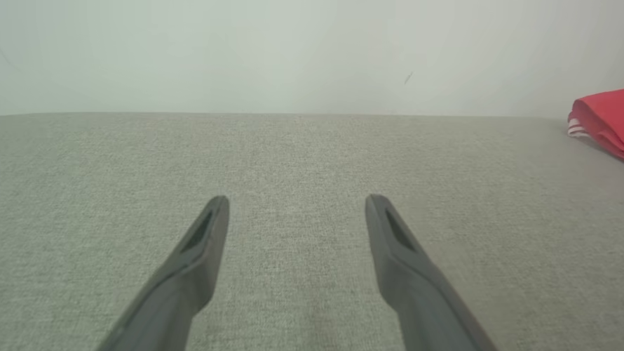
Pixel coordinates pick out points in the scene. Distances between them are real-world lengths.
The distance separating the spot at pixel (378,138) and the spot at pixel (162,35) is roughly 349 millimetres.
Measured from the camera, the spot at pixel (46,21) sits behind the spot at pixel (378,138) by 102 millimetres.
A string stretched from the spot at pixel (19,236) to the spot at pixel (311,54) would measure 439 millimetres.
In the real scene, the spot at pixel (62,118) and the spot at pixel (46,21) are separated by 196 millimetres, point to point.
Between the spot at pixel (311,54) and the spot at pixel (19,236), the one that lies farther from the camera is the spot at pixel (311,54).
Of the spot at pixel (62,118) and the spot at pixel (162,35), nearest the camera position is the spot at pixel (62,118).
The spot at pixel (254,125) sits 353 millimetres from the camera.
